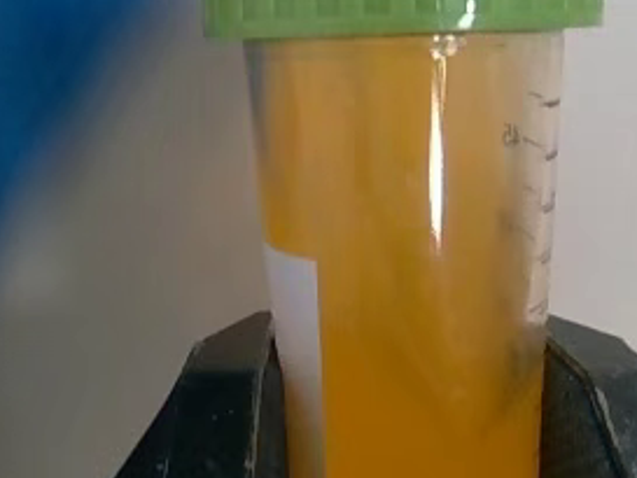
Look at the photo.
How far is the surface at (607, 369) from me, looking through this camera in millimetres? approx. 75 millimeters
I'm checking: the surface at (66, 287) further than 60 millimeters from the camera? yes
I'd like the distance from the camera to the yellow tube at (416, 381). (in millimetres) approx. 74 millimeters
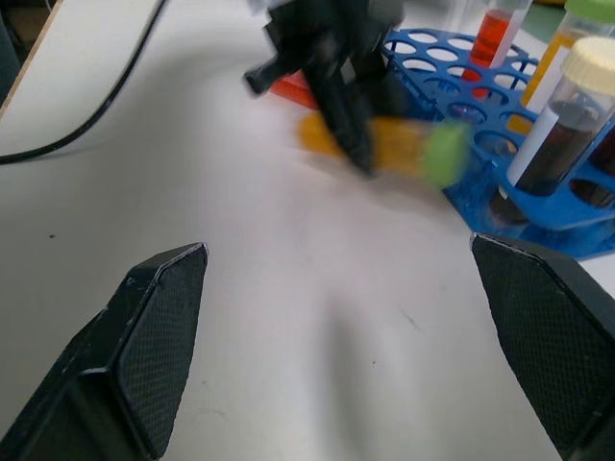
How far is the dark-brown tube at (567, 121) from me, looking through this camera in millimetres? approx. 184 millimeters
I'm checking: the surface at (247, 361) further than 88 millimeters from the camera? yes
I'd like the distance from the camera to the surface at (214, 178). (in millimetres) approx. 251 millimeters
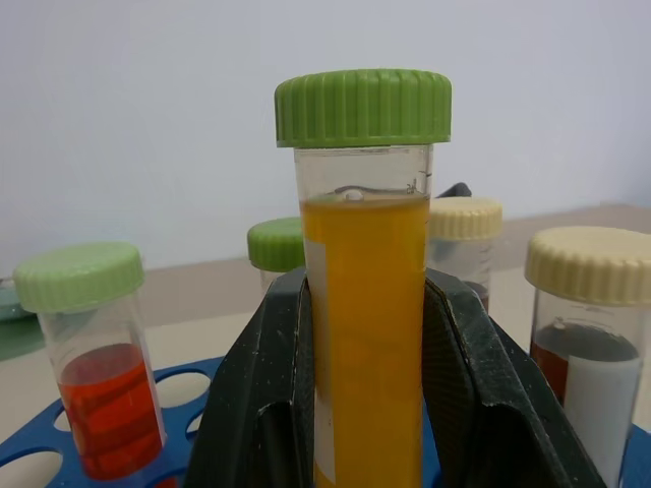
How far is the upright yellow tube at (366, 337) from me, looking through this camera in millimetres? approx. 77 millimeters
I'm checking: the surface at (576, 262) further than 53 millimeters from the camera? yes
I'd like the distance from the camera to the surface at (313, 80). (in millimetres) approx. 66 millimeters
